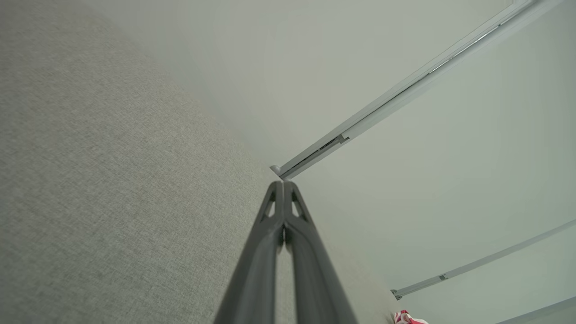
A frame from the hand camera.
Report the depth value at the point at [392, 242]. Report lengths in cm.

I'd estimate 101.0 cm.

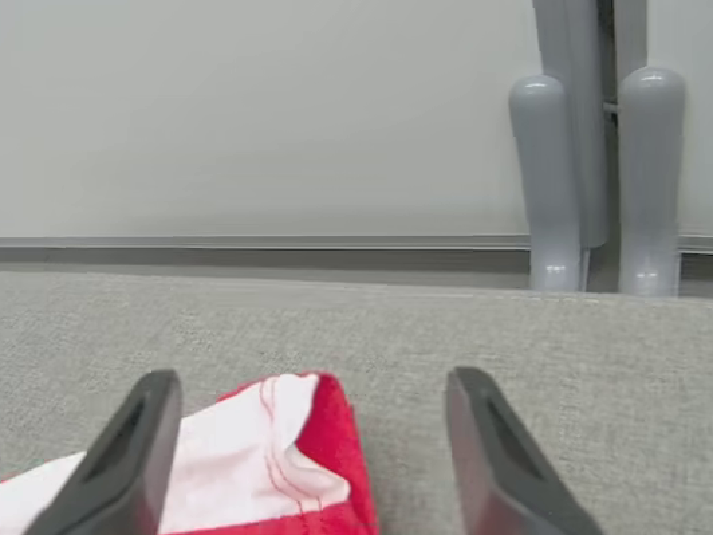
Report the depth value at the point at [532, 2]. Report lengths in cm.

I'd estimate 44.5 cm.

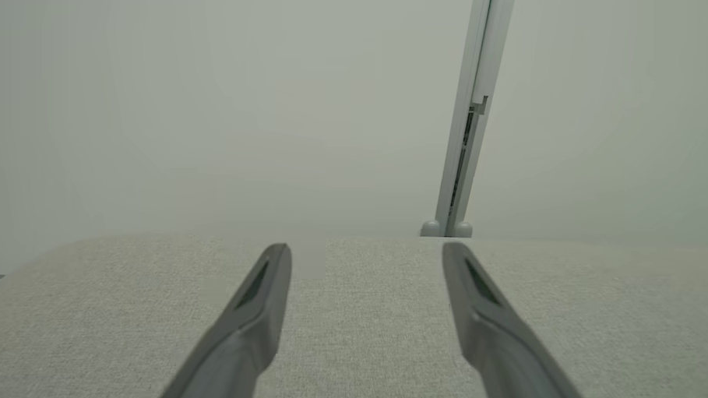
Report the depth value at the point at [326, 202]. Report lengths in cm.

I'd estimate 80.3 cm.

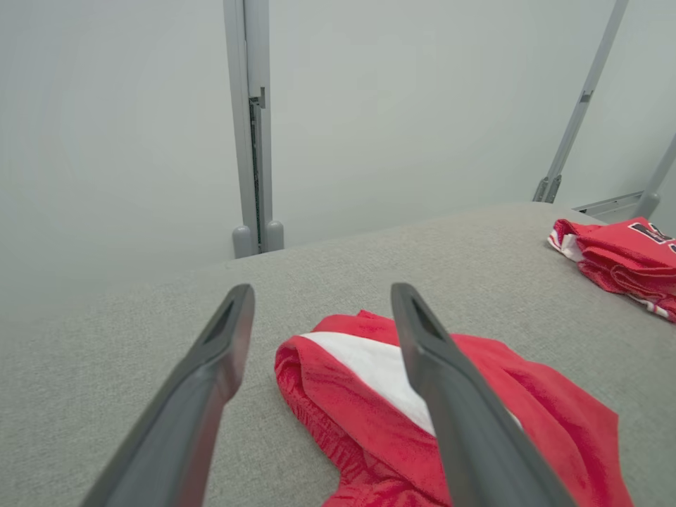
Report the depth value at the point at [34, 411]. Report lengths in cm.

I'd estimate 22.0 cm.

